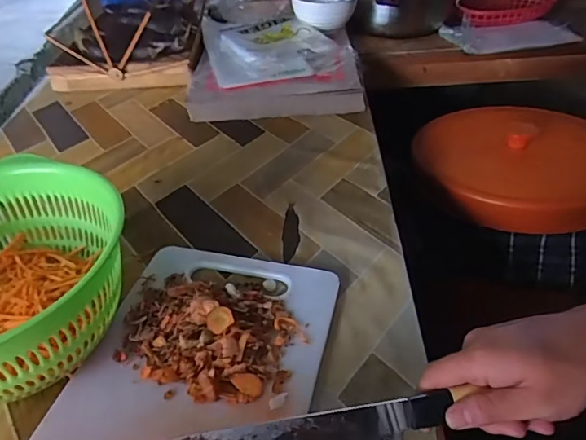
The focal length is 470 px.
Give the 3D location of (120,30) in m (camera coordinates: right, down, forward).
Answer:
(-0.343, -0.376, 0.914)

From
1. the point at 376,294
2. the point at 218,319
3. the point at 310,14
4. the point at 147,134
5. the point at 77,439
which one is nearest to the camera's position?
the point at 77,439

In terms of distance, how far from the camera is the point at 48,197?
1.493ft

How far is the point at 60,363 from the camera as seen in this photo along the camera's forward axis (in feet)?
1.16

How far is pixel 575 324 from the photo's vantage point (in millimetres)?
311

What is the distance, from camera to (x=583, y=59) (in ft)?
3.03

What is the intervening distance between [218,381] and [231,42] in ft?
2.21

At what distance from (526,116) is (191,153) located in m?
0.59

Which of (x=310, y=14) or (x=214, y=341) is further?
(x=310, y=14)

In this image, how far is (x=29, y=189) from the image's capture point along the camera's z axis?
44.9 cm

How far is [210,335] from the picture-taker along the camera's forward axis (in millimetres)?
403

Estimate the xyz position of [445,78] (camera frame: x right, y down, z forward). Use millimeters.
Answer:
(303, -282, 937)

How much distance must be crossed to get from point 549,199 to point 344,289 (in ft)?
1.24

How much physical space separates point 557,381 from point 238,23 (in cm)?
84.6

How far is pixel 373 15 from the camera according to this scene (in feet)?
3.03

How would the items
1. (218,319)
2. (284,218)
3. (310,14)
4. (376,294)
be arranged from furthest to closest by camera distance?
(310,14) → (284,218) → (376,294) → (218,319)

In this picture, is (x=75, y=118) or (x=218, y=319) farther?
(x=75, y=118)

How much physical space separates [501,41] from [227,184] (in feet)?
2.08

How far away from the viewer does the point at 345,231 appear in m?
0.53

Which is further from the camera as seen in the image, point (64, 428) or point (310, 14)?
point (310, 14)

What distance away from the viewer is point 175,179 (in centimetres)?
62.3

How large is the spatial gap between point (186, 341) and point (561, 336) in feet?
0.92

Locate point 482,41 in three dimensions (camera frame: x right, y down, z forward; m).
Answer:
(0.361, -0.339, 0.896)
